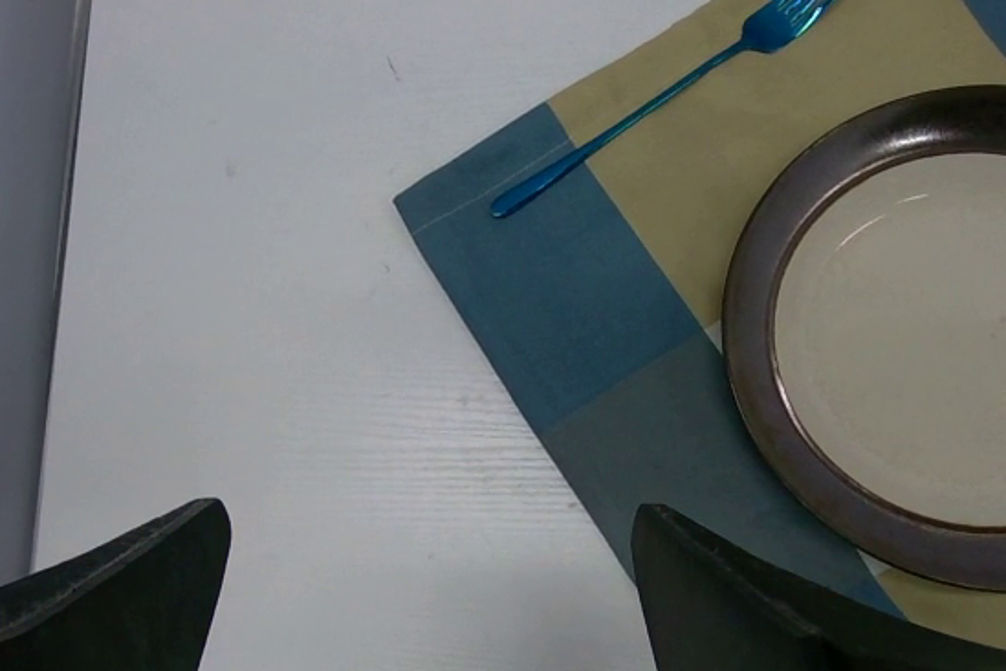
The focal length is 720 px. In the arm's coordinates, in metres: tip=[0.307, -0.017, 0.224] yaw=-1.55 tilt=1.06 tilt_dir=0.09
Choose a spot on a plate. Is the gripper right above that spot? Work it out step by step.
Plate: pixel (922, 330)
Spot straight below the gripper: (501, 538)
Offset right in the image ≈ 0.196 m
Offset up in the image ≈ 0.093 m
Image right, in the arm's axes = (cos(yaw), sin(yaw)) = (cos(-1.55), sin(-1.55)) = (0.021, -1.000)
Image up, in the arm's axes = (-sin(yaw), cos(yaw)) = (1.000, 0.021)
Move = offset right × image right + offset up × image up = 0.196 × (0.021, -1.000) + 0.093 × (1.000, 0.021) = (0.097, -0.194) m
New position = tip + move = (0.307, -0.017) + (0.097, -0.194) = (0.404, -0.211) m
Distance to move = √(0.097² + (-0.194)²) = 0.217 m
Lined up (within 0.02 m)? 0.217 ≥ 0.02, so no
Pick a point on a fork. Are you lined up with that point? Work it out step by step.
Fork: pixel (772, 28)
Spot straight below the gripper: (501, 538)
Offset right in the image ≈ 0.141 m
Offset up in the image ≈ 0.255 m
Image right, in the arm's axes = (cos(yaw), sin(yaw)) = (cos(-1.55), sin(-1.55)) = (0.021, -1.000)
Image up, in the arm's axes = (-sin(yaw), cos(yaw)) = (1.000, 0.021)
Move = offset right × image right + offset up × image up = 0.141 × (0.021, -1.000) + 0.255 × (1.000, 0.021) = (0.258, -0.136) m
New position = tip + move = (0.307, -0.017) + (0.258, -0.136) = (0.565, -0.153) m
Distance to move = √(0.258² + (-0.136)²) = 0.292 m
Lined up (within 0.02 m)? 0.292 ≥ 0.02, so no
